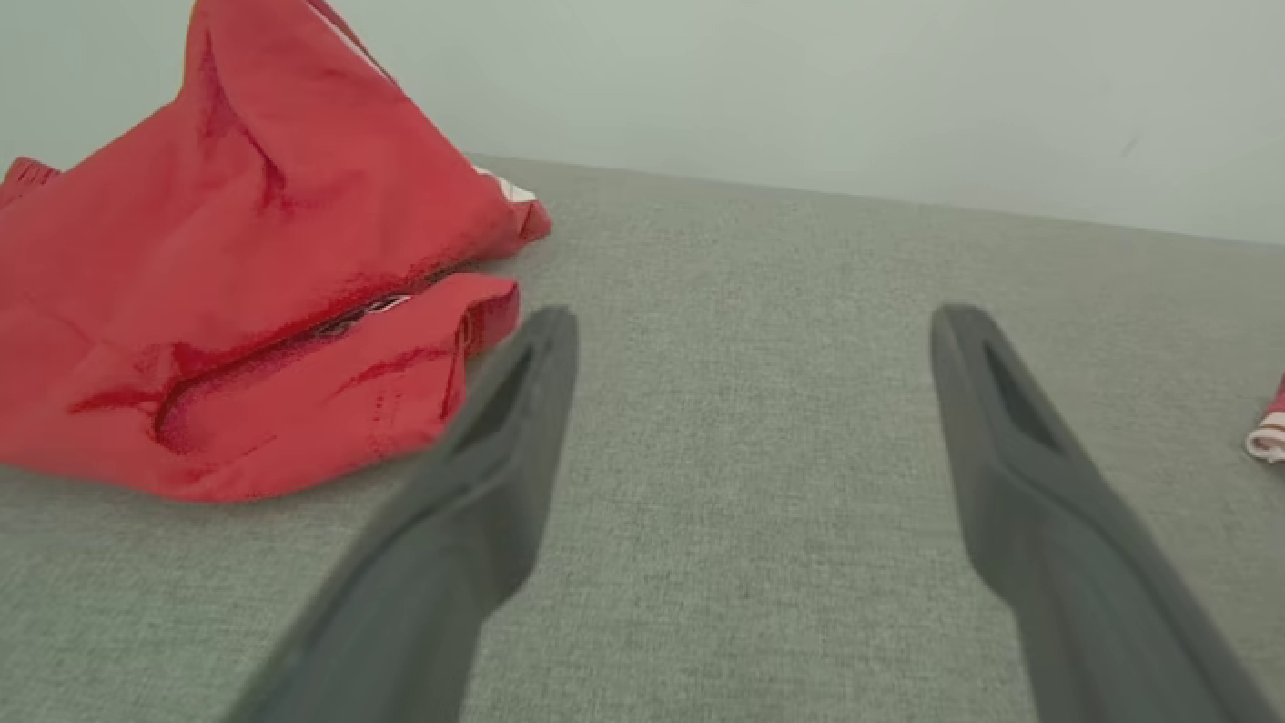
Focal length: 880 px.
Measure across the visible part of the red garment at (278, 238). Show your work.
Physical span ≈ 17.0 cm
Edges: (54, 473), (409, 102)
Span in pixels = √((409 − 54)² + (473 − 102)²) = 513 px
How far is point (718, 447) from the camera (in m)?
0.271
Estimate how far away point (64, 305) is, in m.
0.257
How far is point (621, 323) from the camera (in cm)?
32.6
